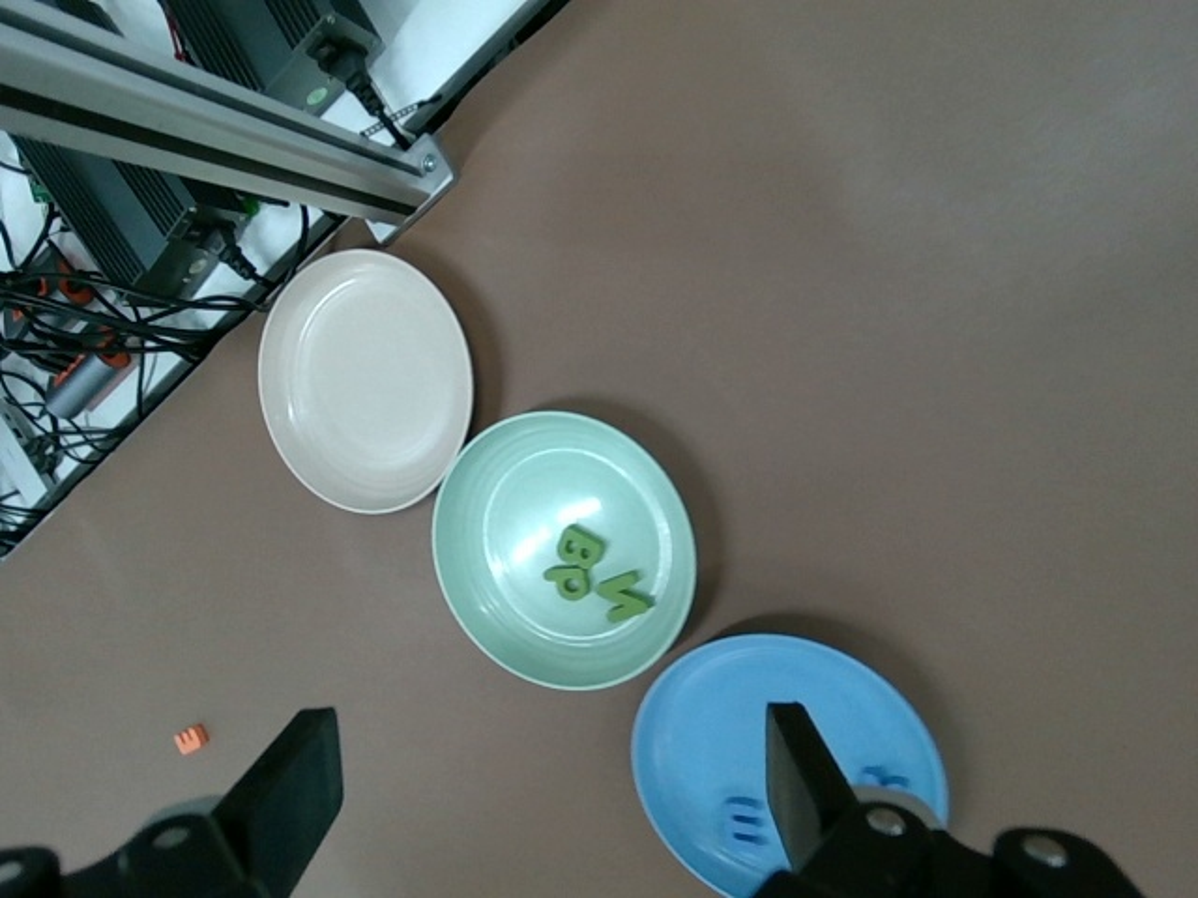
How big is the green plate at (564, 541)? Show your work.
Actual size ≈ 19.6 cm
Opposite edges: (464, 451), (664, 651)
Size in the image = √((664 − 464)² + (651 − 451)²) = 283 px
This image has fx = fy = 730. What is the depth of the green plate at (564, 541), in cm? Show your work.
Depth = focal length × actual size ÷ size in the image = 730 × 19.6 ÷ 283 = 50.6 cm
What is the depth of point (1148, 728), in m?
0.411
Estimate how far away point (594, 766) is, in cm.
54.6
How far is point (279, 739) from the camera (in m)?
0.130
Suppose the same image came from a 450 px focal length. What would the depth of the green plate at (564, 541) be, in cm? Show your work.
Depth = focal length × actual size ÷ size in the image = 450 × 19.6 ÷ 283 = 31.2 cm
